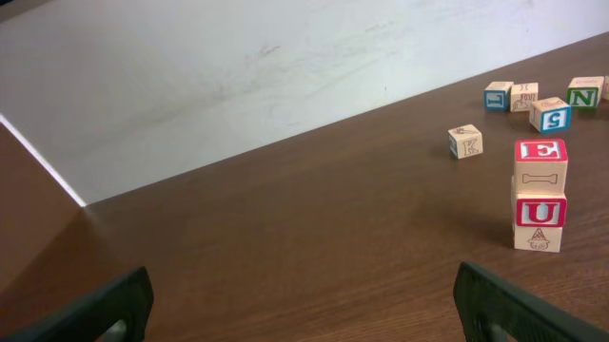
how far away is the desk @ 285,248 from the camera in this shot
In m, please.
0.363 meters
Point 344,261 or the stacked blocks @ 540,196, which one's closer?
the stacked blocks @ 540,196
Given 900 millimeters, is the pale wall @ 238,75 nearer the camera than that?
yes
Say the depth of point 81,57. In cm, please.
54.7 centimeters
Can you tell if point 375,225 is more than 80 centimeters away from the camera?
no
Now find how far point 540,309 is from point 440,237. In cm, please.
25.3 centimeters
